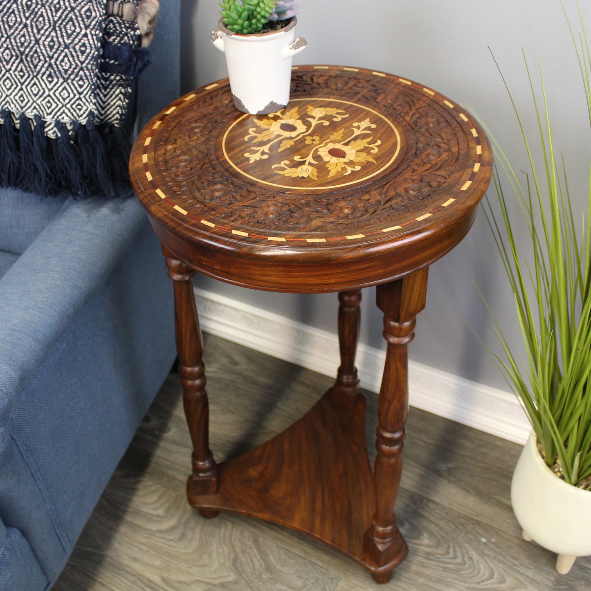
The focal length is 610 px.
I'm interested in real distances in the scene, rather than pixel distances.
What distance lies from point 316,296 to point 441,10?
0.69m

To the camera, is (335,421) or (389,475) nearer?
(389,475)

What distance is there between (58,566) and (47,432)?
10.6 inches

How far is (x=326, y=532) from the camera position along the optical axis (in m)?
1.18

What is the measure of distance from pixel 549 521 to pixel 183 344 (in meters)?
0.72

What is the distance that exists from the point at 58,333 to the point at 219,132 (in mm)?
397

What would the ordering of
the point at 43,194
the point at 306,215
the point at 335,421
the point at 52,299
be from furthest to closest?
the point at 335,421
the point at 43,194
the point at 52,299
the point at 306,215

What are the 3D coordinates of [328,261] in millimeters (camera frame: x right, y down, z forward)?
(39, -41, 721)

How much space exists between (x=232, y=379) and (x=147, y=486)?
0.35 metres

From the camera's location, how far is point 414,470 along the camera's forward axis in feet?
4.50

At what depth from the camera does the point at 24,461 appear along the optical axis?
93cm

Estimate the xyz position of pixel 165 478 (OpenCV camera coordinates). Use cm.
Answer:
(-29, 41, 137)

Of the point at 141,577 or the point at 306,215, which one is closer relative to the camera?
the point at 306,215

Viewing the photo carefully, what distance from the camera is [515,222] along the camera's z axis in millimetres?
1177

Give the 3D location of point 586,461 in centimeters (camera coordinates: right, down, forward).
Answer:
(48, 27, 100)

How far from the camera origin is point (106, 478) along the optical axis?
1194mm

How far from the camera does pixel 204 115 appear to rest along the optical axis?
1.00 meters

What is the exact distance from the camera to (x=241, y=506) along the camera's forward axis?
124 centimetres

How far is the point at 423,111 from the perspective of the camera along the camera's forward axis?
970 millimetres

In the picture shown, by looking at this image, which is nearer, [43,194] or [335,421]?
[43,194]

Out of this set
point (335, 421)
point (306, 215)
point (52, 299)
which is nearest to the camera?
point (306, 215)

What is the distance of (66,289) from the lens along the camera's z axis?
38.1 inches

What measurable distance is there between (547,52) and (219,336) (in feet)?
3.52
